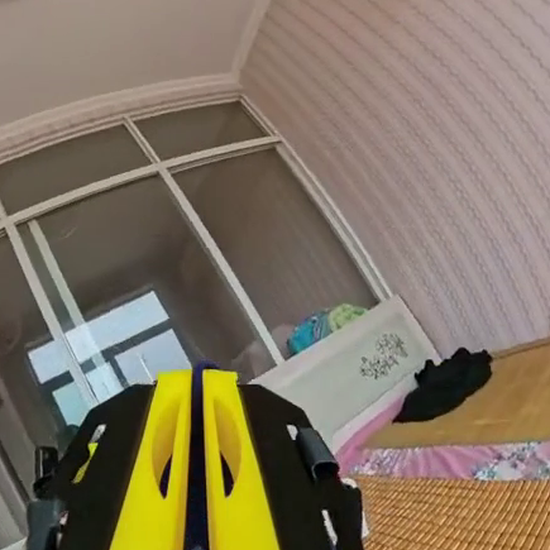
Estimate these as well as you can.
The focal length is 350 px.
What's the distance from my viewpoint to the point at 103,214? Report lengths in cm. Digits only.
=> 154
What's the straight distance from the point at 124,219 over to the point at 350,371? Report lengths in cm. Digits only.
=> 122
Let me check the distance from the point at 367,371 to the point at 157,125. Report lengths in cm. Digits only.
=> 160
